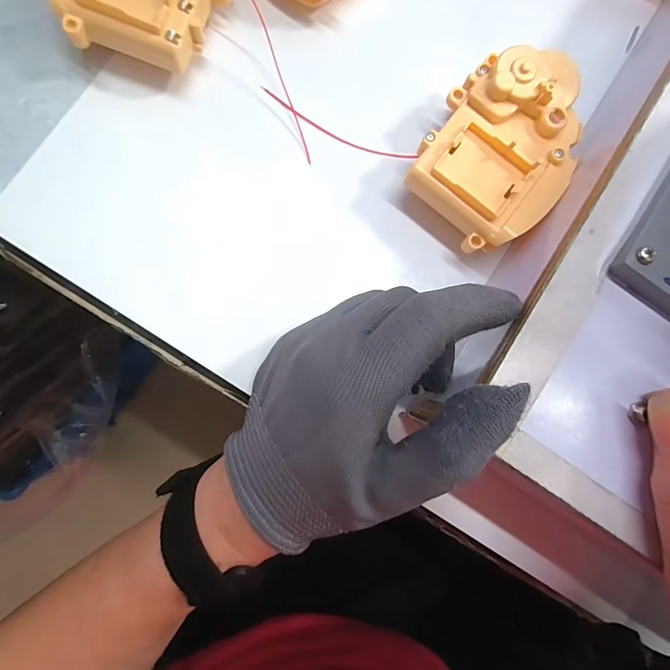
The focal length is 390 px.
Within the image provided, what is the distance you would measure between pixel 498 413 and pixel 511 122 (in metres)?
0.161

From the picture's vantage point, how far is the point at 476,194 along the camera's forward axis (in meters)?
0.192

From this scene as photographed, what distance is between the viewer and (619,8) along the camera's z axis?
24.7 cm

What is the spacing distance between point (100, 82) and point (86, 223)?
0.078 m

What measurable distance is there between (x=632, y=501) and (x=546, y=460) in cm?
3.7

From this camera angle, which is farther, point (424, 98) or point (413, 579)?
point (413, 579)

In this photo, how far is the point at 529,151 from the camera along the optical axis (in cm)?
20.4

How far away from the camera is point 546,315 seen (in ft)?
0.490

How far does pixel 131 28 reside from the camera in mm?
186

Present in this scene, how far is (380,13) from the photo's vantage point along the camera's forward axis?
0.234 metres

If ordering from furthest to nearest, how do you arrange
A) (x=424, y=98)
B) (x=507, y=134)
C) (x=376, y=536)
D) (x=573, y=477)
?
(x=376, y=536)
(x=424, y=98)
(x=507, y=134)
(x=573, y=477)

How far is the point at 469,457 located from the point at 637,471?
2.94 inches

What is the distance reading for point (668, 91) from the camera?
165 millimetres

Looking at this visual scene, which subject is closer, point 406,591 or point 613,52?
point 613,52

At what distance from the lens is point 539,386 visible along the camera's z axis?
0.147 m

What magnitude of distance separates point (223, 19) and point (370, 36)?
0.084 m

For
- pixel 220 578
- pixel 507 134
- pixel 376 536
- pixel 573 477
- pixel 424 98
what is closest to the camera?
pixel 573 477

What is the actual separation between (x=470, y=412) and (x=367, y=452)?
0.128 feet

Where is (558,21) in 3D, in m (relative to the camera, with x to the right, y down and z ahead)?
(0.141, -0.197, 0.247)

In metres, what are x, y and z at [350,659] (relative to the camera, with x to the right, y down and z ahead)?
(0.011, 0.232, 0.280)

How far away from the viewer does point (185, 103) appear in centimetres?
21.5

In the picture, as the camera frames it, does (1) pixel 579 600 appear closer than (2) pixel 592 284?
No

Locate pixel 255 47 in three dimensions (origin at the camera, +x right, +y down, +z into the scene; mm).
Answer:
(-44, -162, 221)
